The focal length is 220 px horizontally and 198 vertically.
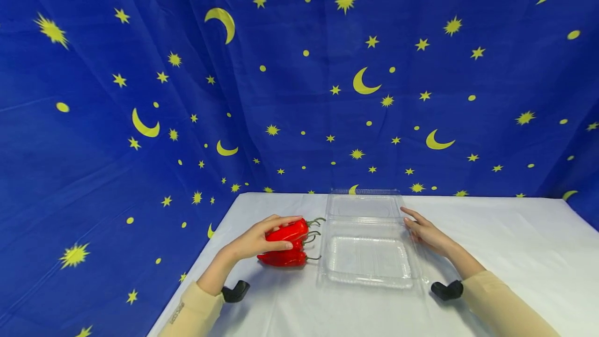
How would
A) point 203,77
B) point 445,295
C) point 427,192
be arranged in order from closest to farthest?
point 445,295 < point 203,77 < point 427,192

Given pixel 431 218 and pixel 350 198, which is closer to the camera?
pixel 431 218

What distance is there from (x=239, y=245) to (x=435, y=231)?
424 millimetres

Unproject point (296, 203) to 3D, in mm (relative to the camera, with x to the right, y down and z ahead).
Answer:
(-17, 134, 761)

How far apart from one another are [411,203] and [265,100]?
54.2 cm

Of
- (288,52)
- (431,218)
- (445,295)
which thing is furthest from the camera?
(431,218)

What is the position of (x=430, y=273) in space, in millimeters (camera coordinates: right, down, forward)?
(292, 263, 501)

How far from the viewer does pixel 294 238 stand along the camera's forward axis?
43.3cm

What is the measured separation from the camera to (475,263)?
1.381 feet

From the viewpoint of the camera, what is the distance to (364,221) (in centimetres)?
65.0

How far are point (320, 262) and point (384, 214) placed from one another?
25.6cm

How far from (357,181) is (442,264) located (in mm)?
329

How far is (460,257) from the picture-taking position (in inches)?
17.30

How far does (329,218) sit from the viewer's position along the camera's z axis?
0.676 m

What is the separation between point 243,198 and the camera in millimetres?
831

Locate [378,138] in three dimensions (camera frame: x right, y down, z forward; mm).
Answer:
(225, -97, 643)

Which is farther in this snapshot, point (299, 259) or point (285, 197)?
point (285, 197)

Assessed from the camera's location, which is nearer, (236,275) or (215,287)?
(215,287)

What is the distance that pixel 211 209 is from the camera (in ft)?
2.184

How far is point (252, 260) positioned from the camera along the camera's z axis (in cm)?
58.0

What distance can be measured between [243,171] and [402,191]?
21.46 inches

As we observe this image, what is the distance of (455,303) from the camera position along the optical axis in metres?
0.444

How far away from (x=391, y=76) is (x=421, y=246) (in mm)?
479
